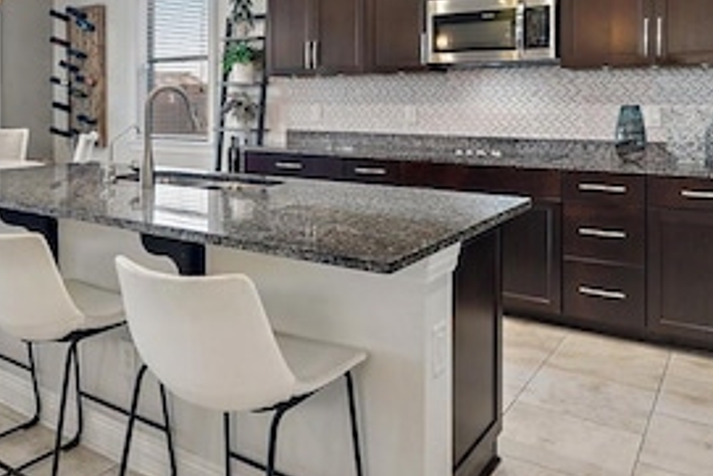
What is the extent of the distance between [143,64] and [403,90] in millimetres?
2746

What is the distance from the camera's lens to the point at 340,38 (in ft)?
16.0

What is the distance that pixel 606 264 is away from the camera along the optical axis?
395 centimetres

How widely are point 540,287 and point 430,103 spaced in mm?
1508

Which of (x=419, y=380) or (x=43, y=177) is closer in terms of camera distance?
(x=419, y=380)

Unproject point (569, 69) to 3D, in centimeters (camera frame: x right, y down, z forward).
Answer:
(124, -104, 441)

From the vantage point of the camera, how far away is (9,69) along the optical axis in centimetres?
648

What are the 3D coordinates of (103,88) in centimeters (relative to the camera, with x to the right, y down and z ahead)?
(-249, -147, 659)

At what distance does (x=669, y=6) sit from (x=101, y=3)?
503cm

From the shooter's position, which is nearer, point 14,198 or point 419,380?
point 419,380

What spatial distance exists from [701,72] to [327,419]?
319 cm

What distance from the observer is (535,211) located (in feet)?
13.5

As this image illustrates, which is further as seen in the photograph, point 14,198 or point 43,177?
point 43,177

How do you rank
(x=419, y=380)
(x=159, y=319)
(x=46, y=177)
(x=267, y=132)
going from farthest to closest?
(x=267, y=132) → (x=46, y=177) → (x=419, y=380) → (x=159, y=319)

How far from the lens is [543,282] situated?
4151 mm

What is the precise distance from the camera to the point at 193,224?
1854mm

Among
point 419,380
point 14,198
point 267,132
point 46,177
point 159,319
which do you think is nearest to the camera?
point 159,319

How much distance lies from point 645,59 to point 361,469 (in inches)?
117

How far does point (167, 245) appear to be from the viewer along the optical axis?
2.11 m

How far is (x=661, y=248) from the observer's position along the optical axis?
3.82 metres

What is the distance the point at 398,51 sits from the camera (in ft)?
15.3

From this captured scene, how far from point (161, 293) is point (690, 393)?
266 centimetres

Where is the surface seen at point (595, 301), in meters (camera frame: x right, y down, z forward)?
(1.19, 0.28, 4.02)
